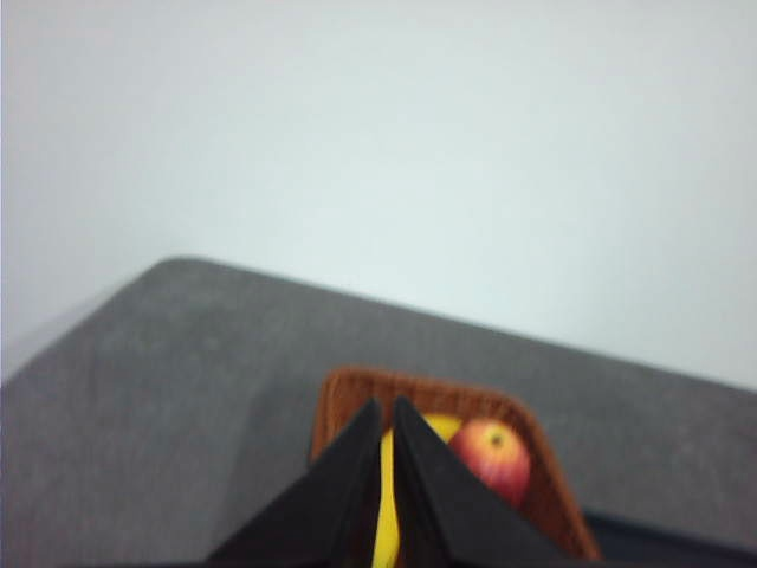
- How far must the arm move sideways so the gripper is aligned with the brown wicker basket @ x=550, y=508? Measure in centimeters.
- right: 11.8 cm
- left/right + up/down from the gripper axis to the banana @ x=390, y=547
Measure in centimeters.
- right: 0.1 cm, down: 20.6 cm
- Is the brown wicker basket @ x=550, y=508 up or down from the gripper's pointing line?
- down
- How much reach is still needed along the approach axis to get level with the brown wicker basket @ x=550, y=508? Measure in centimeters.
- 20.8 cm
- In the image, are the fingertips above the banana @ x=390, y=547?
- yes
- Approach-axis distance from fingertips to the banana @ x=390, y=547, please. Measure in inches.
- 6.2 in
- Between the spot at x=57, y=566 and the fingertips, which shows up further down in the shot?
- the spot at x=57, y=566
